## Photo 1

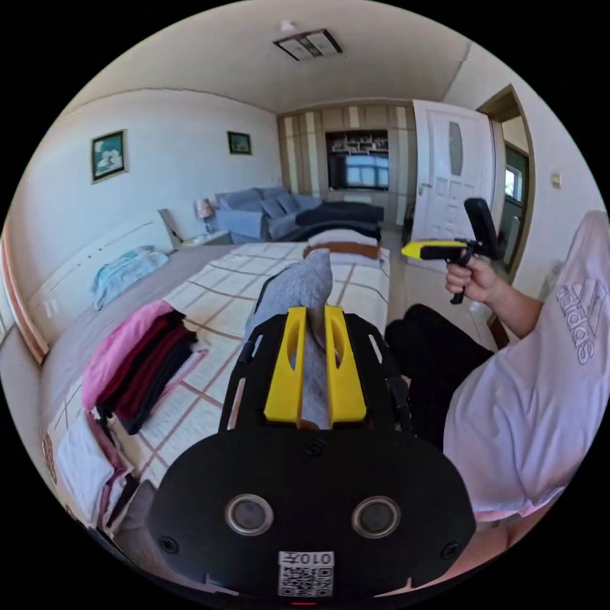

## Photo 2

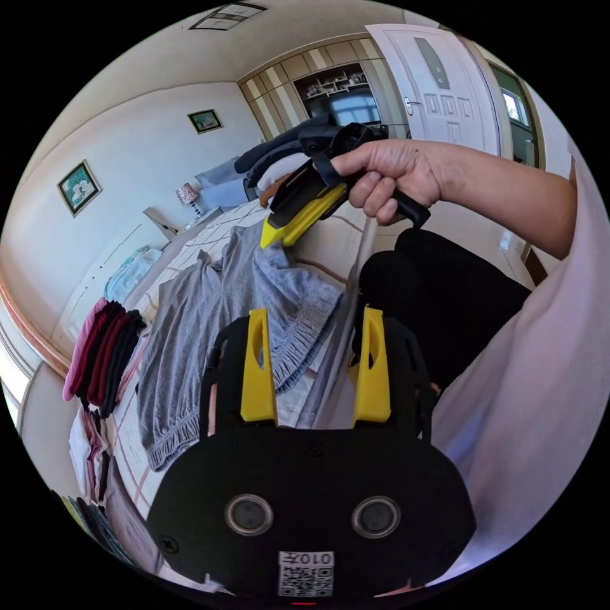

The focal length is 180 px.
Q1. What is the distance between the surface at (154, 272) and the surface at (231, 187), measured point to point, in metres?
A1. 1.430 meters

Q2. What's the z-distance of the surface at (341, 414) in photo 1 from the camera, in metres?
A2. 0.062 meters

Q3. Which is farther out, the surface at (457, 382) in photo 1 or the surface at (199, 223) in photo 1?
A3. the surface at (199, 223) in photo 1

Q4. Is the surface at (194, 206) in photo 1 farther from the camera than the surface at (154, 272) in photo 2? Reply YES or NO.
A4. YES

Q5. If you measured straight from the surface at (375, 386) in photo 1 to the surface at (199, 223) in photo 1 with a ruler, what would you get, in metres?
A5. 3.021 meters

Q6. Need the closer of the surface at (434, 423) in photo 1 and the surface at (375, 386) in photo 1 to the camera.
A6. the surface at (375, 386) in photo 1

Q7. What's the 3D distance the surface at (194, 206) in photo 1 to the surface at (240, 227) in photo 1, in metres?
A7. 0.831 meters

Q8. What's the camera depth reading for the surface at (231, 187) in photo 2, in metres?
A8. 1.761 meters

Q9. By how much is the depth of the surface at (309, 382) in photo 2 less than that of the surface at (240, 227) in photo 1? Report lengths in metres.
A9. 1.945 meters

